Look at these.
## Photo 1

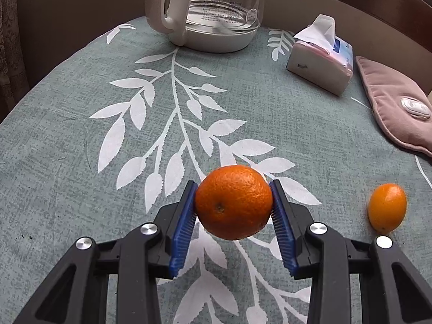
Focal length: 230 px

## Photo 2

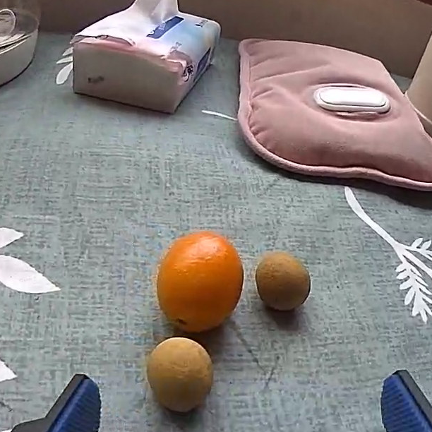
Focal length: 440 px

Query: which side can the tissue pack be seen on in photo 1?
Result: right
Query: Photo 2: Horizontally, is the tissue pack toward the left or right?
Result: left
